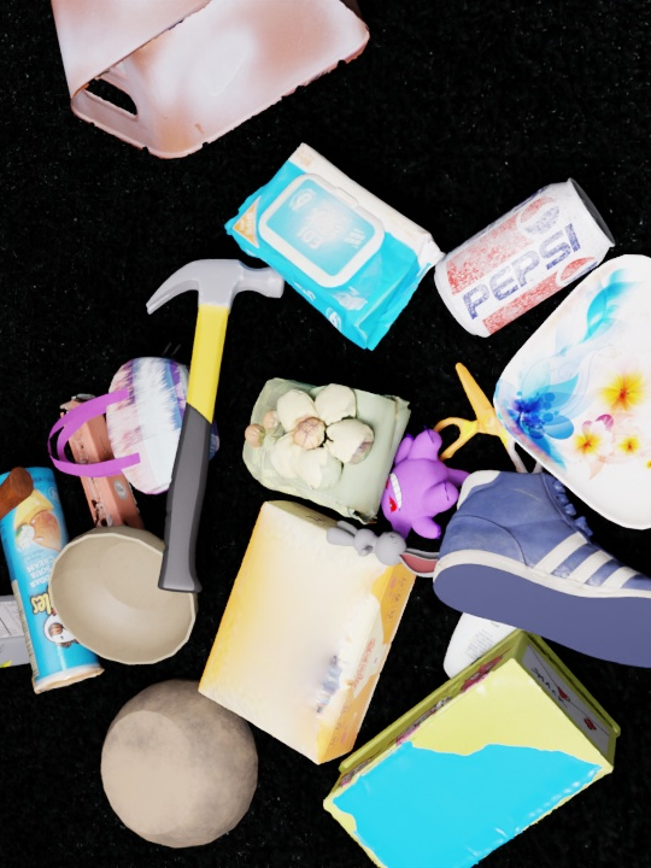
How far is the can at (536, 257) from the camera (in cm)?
92.6
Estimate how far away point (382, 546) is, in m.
0.918
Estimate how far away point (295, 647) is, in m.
0.967
